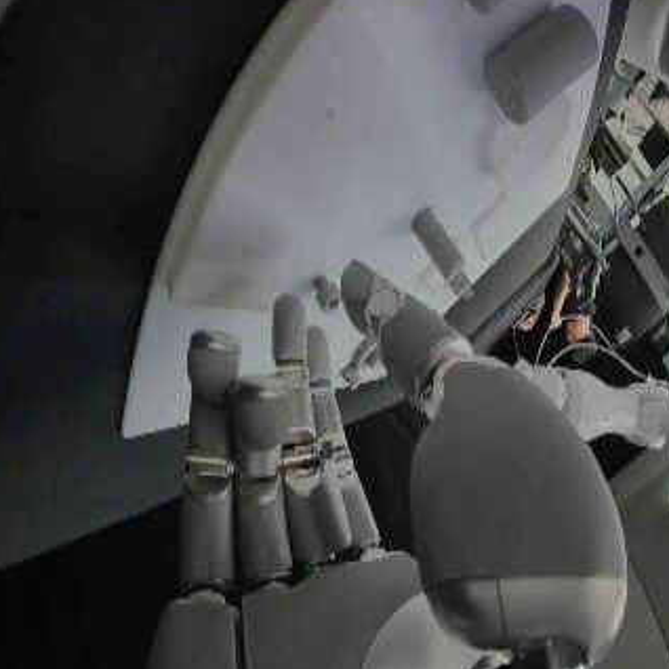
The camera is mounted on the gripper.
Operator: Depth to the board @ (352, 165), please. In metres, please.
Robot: 0.120 m
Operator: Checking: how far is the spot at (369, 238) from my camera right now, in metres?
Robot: 0.166 m
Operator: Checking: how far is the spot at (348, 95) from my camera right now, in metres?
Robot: 0.094 m
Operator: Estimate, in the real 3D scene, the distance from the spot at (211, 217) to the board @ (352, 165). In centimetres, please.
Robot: 6.1 cm
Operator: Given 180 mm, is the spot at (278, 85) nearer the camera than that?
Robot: yes
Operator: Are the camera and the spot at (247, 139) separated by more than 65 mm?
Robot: yes
